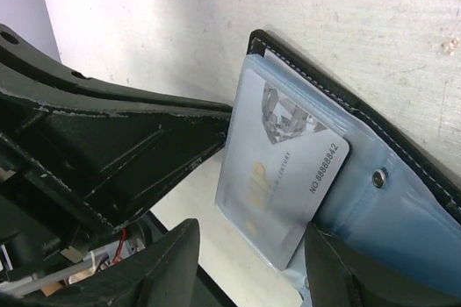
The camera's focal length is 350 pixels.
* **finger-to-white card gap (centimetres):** 3.4
